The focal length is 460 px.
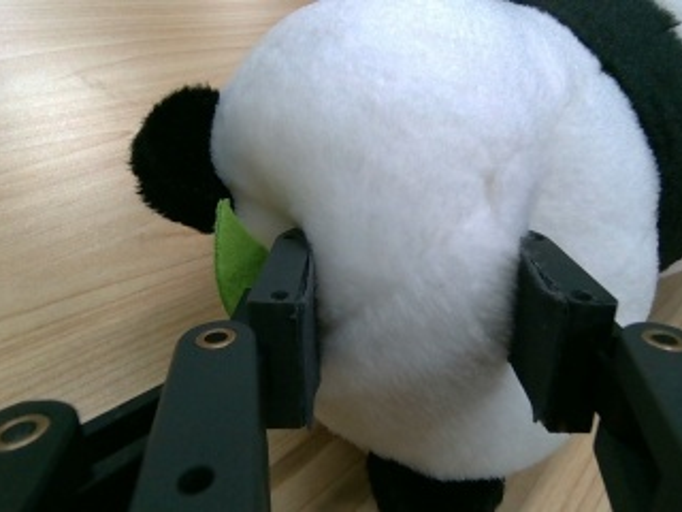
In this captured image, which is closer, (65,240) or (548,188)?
(548,188)

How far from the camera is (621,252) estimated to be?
9.6 centimetres

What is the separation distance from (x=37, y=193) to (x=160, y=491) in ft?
0.543

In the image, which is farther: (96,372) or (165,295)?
(165,295)

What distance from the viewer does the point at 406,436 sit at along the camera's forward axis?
3.81 inches

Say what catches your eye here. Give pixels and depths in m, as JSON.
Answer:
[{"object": "plush panda", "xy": [465, 201], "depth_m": 0.082}, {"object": "small green tag", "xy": [235, 257], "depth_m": 0.106}]

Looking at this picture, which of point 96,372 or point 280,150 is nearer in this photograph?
point 280,150

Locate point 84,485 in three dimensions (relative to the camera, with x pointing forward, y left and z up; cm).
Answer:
(6.1, 3.3, -3.0)

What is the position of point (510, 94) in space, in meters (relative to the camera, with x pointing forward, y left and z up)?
(0.084, -0.031, 0.030)

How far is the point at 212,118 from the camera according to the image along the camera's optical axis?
0.101m

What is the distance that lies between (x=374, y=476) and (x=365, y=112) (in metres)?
0.092

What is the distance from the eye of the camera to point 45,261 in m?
0.158

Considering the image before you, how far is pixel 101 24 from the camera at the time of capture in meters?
0.258

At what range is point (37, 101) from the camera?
0.677 feet

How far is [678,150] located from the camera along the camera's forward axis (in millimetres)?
107

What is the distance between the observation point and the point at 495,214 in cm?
8.4

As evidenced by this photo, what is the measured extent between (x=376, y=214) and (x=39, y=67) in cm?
21.7
